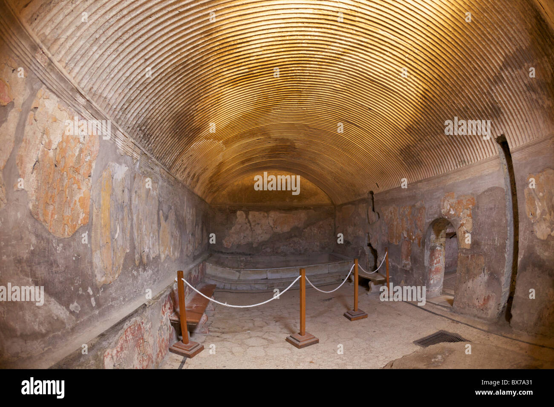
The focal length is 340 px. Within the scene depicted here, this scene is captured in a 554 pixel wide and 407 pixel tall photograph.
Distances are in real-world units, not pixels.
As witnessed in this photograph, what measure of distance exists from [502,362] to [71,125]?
20.3 ft

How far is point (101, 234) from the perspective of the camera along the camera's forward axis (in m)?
3.96

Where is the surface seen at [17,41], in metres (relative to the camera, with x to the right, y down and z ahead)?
(-2.03, -1.27, 2.65)

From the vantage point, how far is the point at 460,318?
22.5 ft

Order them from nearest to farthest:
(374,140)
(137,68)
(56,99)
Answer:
(56,99), (137,68), (374,140)

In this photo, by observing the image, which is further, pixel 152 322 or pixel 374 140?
pixel 374 140

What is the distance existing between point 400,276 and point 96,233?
8332mm

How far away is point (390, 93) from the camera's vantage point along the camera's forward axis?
6469mm

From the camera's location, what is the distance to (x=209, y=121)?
22.4ft

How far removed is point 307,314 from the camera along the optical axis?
7777mm

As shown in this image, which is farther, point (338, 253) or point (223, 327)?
point (338, 253)

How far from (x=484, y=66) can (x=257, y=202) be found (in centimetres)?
1158

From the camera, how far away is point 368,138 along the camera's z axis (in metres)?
8.66

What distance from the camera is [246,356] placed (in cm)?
547

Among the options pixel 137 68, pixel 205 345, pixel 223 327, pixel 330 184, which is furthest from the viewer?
pixel 330 184

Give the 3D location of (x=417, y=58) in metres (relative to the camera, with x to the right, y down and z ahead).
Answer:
(2.25, -2.33, 5.43)

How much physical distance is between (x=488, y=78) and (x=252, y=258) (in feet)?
38.3

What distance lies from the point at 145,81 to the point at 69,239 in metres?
2.28

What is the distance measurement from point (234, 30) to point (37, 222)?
10.8 ft

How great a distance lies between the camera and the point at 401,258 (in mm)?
9781

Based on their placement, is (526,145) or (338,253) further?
(338,253)

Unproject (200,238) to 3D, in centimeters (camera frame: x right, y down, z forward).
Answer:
(-271, 124, 1195)

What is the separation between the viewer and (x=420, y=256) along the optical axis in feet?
28.9
